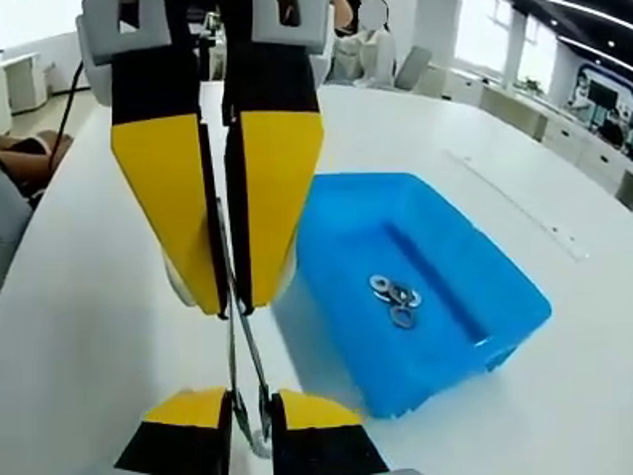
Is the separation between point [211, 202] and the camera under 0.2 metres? yes
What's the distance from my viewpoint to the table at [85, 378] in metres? Around 0.136 metres.
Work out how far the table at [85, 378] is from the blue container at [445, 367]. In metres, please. Just about 0.176 metres.
